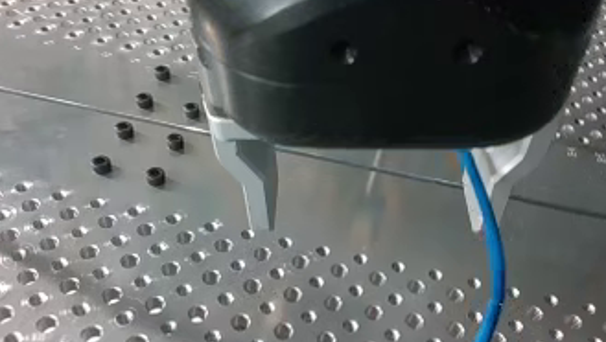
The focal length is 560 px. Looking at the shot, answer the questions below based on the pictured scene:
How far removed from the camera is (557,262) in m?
0.301

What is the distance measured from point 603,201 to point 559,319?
0.334 feet

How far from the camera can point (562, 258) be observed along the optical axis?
304mm

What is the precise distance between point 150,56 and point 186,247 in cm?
17.0

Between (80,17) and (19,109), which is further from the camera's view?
(80,17)

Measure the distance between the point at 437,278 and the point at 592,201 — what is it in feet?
0.406

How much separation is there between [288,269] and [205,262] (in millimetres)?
41

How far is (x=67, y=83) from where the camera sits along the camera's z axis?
36.5 centimetres

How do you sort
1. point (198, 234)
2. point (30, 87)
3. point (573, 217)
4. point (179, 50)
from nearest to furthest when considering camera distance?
point (198, 234) < point (573, 217) < point (30, 87) < point (179, 50)

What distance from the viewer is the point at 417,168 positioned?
34.3 cm

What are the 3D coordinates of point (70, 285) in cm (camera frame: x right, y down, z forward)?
(-10.8, 5.4, 26.6)

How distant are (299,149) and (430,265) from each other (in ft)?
0.346

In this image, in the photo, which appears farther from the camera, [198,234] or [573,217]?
[573,217]

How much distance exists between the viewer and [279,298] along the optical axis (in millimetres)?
268

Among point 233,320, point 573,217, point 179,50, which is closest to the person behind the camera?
point 233,320

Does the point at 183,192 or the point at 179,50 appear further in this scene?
the point at 179,50

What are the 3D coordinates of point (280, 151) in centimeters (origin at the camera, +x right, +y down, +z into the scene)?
(-1.3, -1.2, 34.0)

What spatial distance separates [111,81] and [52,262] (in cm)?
14.2

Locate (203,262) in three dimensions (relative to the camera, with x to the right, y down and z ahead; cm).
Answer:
(-4.9, 4.5, 27.9)

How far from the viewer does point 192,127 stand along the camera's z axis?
349mm

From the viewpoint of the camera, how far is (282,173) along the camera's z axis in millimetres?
328

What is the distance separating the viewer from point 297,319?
0.855 feet

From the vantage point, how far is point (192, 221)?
0.296 m
